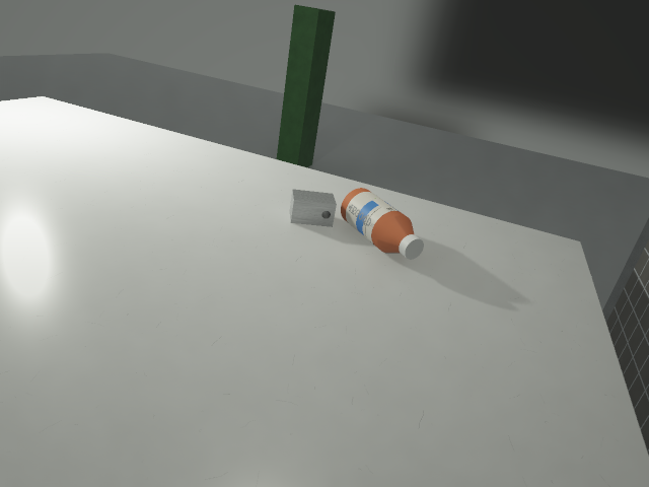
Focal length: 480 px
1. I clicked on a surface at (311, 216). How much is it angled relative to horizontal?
90°
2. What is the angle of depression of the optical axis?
26°
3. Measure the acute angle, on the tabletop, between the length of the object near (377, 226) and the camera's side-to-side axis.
62°
